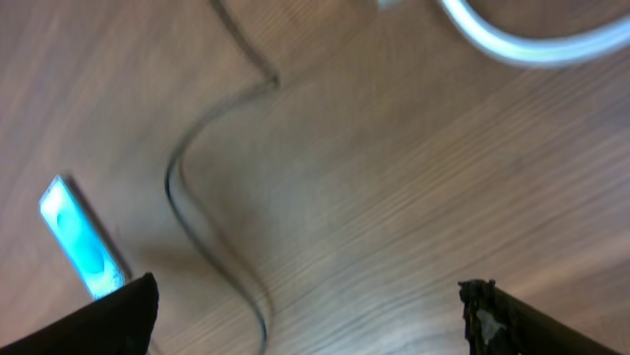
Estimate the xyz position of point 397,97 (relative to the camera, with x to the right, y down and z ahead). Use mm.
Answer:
(60, -55, 223)

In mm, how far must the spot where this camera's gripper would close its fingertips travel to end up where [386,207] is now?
154

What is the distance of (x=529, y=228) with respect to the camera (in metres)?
0.21

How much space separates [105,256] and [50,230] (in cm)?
11.0

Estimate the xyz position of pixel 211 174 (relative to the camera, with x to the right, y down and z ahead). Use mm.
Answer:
(-92, -2, 292)

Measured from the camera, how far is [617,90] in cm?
17.9

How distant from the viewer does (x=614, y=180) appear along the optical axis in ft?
0.61

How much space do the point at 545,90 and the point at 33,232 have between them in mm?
565

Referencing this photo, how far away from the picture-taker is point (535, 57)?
0.19m

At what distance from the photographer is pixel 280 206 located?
271mm

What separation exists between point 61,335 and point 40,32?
1.389 feet

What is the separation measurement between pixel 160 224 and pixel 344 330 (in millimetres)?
207

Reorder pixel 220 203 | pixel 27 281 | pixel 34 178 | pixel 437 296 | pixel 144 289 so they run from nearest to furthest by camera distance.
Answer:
pixel 144 289, pixel 437 296, pixel 220 203, pixel 34 178, pixel 27 281

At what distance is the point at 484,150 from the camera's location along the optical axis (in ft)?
0.68

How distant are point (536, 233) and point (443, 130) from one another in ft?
0.29

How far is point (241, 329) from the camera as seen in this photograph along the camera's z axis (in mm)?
309

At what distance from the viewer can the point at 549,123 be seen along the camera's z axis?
0.632 feet

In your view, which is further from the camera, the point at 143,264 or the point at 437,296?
the point at 143,264

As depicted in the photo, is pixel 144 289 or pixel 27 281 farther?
pixel 27 281

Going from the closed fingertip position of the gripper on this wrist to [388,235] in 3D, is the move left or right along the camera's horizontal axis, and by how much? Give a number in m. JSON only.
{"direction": "right", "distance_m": 0.058}

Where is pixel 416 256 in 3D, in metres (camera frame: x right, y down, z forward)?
(0.078, 0.059, 0.235)

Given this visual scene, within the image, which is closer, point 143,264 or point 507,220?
point 507,220

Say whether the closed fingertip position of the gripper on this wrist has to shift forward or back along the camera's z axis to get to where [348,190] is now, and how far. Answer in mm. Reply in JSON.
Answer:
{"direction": "forward", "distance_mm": 152}

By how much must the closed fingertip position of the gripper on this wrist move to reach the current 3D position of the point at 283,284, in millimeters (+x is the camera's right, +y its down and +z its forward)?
(-25, 61, 188)

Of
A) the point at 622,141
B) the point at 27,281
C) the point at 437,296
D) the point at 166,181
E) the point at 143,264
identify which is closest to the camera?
the point at 622,141

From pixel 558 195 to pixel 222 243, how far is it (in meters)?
0.26

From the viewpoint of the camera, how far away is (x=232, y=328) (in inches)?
12.31
